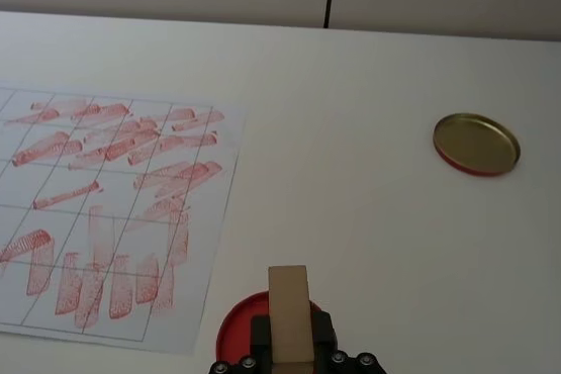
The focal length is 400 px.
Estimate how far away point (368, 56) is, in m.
0.37
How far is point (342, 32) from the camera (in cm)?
38.7
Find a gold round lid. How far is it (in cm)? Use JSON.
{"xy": [475, 145], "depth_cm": 30.7}
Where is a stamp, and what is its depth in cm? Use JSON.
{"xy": [289, 318], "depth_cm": 16.5}
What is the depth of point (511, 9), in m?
0.39
